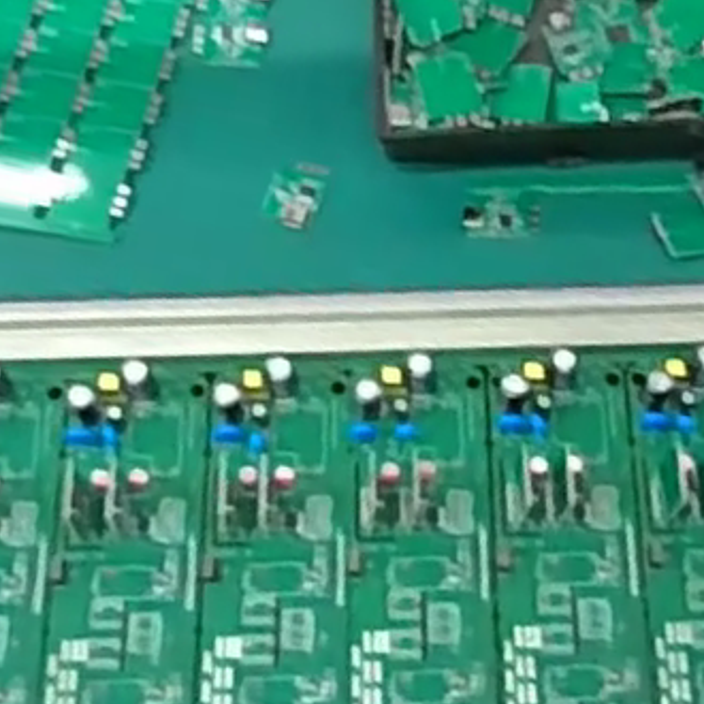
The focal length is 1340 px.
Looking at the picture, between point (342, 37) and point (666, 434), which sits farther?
point (342, 37)

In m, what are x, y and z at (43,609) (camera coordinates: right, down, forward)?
(-0.100, 0.084, 0.441)

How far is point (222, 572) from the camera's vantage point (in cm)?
44.1

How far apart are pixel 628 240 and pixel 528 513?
0.108 m

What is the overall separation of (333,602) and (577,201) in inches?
6.62

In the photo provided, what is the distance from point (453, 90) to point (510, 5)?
0.140ft

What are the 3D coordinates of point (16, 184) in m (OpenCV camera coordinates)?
(-0.121, -0.060, 0.500)

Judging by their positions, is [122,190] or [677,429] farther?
[122,190]

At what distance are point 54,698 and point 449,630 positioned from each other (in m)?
0.127

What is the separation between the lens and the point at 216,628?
43.5 cm

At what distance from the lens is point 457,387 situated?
18.40 inches

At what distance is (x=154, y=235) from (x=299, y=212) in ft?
0.173

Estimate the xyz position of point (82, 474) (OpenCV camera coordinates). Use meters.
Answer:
(-0.089, 0.041, 0.450)

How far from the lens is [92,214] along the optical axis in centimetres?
49.6

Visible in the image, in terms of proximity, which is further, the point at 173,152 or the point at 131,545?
the point at 173,152

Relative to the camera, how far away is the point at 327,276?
0.485m

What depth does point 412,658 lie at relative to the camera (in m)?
0.425

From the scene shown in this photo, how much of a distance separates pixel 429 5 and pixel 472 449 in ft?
0.537

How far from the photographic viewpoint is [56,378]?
1.557ft

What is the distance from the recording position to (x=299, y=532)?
0.447 meters

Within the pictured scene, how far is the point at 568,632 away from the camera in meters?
0.425
